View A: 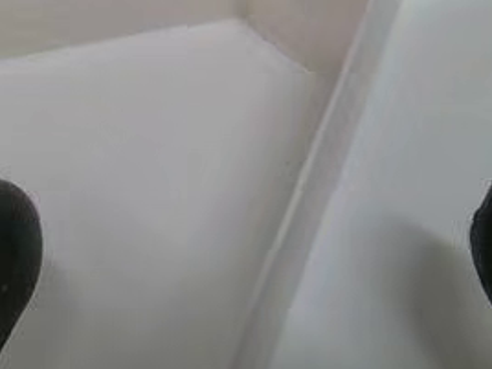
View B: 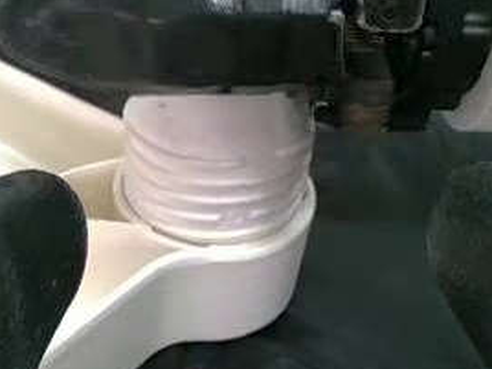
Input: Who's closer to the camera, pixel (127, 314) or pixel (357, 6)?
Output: pixel (357, 6)
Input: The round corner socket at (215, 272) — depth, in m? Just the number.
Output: 0.21
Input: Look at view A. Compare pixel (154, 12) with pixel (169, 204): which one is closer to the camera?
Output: pixel (169, 204)
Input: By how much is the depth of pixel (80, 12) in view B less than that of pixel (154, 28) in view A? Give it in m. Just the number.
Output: 0.03
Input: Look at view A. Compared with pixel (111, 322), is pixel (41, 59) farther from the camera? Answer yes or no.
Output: Yes
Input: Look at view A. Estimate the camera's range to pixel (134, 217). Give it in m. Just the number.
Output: 0.14
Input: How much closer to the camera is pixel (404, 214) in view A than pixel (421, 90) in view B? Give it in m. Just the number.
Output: 0.03
